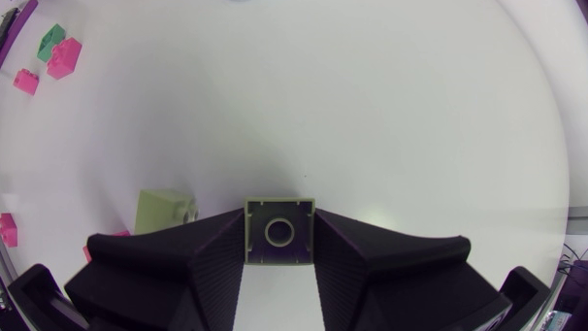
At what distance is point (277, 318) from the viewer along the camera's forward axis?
114 millimetres

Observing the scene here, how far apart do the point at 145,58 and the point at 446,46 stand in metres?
0.26

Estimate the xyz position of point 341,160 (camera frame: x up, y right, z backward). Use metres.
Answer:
(0.003, 0.027, -0.127)

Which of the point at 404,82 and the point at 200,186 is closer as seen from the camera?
the point at 200,186

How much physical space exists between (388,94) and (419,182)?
63mm

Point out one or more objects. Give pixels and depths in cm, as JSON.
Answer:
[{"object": "olive brick", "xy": [278, 232], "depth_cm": 9.4}]

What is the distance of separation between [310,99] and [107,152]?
14.2cm

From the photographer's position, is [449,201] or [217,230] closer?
[217,230]

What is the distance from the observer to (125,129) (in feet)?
0.37

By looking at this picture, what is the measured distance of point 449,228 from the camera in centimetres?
13.2

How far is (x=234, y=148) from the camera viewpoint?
12.1 cm

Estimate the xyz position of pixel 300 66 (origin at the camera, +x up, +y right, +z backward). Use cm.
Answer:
(6.3, 0.5, -13.0)

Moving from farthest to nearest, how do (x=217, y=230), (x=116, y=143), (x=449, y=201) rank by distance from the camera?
1. (x=449, y=201)
2. (x=116, y=143)
3. (x=217, y=230)

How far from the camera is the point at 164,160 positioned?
0.12 meters

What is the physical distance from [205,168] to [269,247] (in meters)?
0.06

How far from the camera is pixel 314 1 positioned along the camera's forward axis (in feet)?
0.45

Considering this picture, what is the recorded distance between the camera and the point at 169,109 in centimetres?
11.9

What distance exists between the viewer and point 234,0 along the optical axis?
13.1 centimetres
